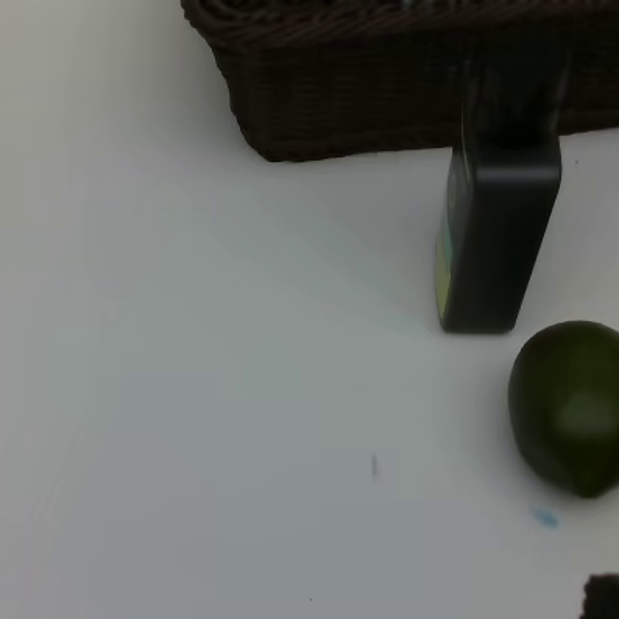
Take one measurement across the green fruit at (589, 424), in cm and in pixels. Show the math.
Physical span ≈ 7.2 cm
Endpoints: (556, 325), (611, 489)
Apparent span = √((611 − 556)² + (489 − 325)²) = 173 px
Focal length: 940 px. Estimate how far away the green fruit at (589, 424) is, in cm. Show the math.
Depth = focal length × physical span ÷ apparent span = 940 × 7.2 ÷ 173 = 39.1 cm
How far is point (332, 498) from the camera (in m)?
0.400
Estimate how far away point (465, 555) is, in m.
0.383
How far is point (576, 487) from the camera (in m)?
0.371
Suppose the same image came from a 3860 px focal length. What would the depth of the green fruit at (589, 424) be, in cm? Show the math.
Depth = focal length × physical span ÷ apparent span = 3860 × 7.2 ÷ 173 = 160.6 cm
